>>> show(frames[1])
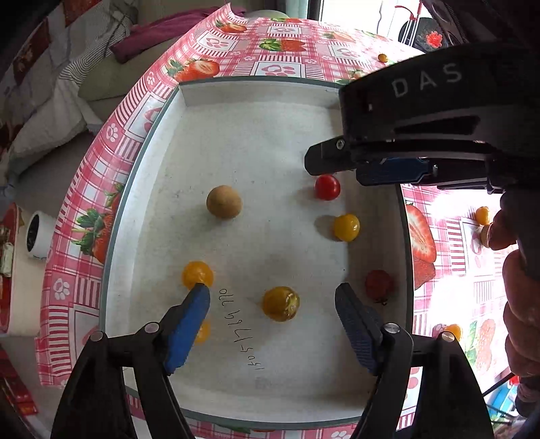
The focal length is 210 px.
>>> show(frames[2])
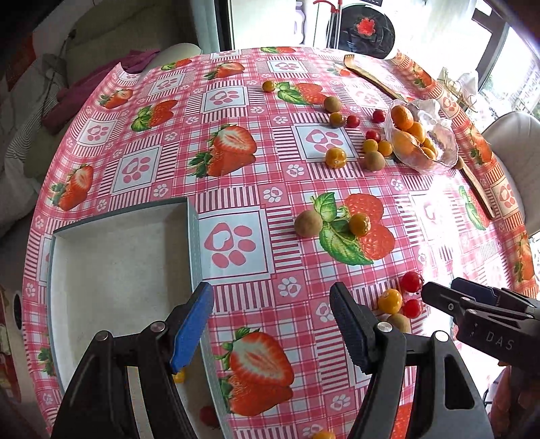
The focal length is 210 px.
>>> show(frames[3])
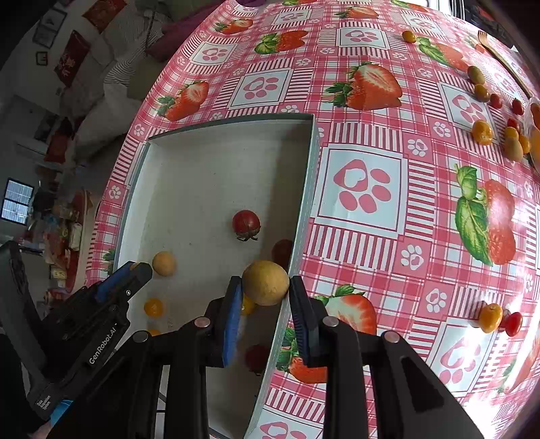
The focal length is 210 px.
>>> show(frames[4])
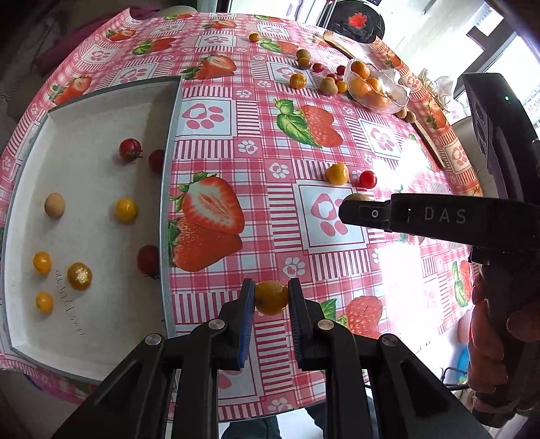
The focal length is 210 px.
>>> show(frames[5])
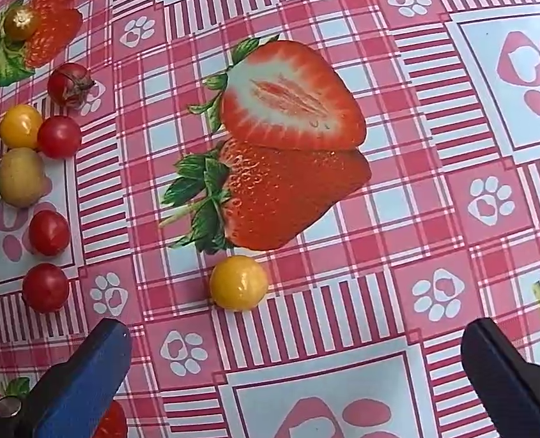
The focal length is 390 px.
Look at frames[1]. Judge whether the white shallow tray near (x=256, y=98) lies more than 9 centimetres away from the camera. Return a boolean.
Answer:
True
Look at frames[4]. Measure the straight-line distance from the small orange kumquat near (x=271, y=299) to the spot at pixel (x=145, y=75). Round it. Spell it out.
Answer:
Thirty-four centimetres.
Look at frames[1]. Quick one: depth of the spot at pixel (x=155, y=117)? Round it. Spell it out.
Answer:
Nineteen centimetres.
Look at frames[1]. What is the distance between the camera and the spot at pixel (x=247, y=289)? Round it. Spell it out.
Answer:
Fourteen centimetres.
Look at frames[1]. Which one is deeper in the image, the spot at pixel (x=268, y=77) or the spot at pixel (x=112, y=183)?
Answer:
The spot at pixel (x=268, y=77).
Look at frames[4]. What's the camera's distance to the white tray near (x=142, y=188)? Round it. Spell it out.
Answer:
Sixteen centimetres.
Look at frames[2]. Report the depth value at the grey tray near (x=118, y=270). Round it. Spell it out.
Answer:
Seventeen centimetres.
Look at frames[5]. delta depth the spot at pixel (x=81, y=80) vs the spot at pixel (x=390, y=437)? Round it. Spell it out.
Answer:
Three centimetres.
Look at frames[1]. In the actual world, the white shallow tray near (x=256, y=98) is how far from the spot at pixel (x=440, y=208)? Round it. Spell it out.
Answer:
Twenty-three centimetres.
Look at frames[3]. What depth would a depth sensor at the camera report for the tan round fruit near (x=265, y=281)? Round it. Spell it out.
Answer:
Eleven centimetres.
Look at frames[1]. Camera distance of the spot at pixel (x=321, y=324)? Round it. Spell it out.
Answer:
Thirteen centimetres.
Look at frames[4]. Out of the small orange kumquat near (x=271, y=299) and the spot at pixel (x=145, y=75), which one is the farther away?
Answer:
The spot at pixel (x=145, y=75).
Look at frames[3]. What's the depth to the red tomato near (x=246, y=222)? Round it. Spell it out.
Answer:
Sixteen centimetres.
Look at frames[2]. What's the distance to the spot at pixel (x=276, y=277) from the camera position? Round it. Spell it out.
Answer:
Eighteen centimetres.
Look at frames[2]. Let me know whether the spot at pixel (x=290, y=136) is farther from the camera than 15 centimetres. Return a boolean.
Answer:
True
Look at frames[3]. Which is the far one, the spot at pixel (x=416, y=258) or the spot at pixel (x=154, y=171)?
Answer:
The spot at pixel (x=154, y=171).
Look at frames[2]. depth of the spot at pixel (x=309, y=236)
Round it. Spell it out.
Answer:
Nineteen centimetres.
